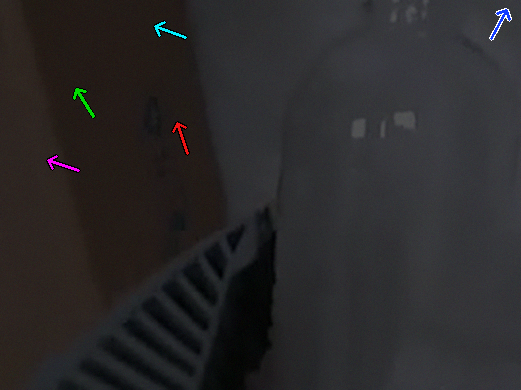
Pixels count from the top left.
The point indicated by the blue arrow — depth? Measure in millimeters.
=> Roughly 158 millimeters.
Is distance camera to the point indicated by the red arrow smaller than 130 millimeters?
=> No
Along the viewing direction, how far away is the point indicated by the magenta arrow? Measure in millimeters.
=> Looks like 141 millimeters.
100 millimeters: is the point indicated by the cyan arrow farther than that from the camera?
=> Yes
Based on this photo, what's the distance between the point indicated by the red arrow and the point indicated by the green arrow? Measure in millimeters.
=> approx 33 millimeters
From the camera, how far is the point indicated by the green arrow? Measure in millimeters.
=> 144 millimeters from the camera.
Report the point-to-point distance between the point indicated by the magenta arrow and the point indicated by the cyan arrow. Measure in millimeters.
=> About 39 millimeters.
